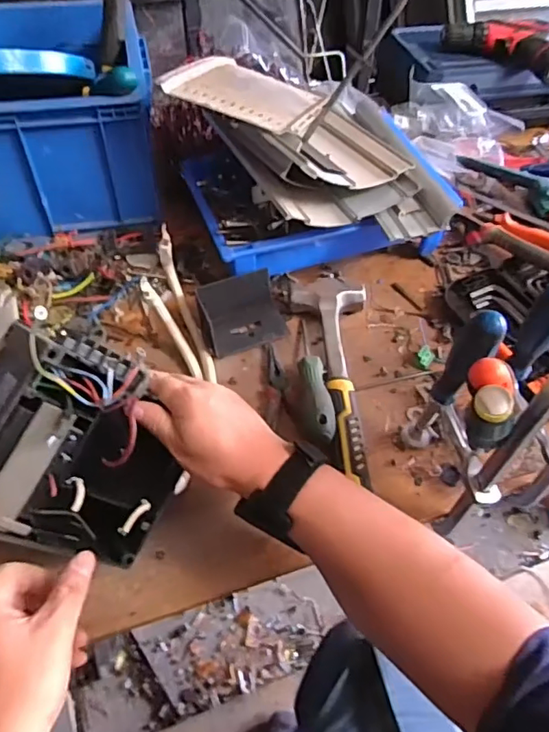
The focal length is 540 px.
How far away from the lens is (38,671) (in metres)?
0.315

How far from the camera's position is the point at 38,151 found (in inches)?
24.95

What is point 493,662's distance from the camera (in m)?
0.310

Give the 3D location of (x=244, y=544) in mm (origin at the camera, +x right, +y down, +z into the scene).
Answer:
(-27, 161, 492)

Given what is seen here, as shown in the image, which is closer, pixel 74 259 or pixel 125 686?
pixel 74 259

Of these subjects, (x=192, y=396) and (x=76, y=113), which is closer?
(x=192, y=396)

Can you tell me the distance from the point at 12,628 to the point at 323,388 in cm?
33.4

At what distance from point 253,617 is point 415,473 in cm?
69.4

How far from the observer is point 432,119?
0.851m

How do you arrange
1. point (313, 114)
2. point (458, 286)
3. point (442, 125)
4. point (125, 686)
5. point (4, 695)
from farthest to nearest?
point (125, 686) > point (442, 125) > point (458, 286) > point (313, 114) > point (4, 695)

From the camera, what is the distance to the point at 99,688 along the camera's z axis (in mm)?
999

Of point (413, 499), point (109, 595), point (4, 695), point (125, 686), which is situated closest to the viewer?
point (4, 695)

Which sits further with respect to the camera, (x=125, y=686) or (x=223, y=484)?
(x=125, y=686)

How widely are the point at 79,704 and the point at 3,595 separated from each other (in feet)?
2.652

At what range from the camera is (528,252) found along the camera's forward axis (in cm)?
67.2

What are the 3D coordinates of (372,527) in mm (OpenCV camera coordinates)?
(64, 105, 356)

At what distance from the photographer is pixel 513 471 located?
49.6 cm

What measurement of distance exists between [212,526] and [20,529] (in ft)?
0.561

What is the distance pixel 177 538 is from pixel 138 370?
0.191m

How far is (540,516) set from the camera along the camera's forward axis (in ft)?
3.973

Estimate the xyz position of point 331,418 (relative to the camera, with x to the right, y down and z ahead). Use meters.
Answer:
(0.055, 0.050, 0.526)

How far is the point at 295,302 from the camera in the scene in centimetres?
64.1

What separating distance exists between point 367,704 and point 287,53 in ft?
4.118
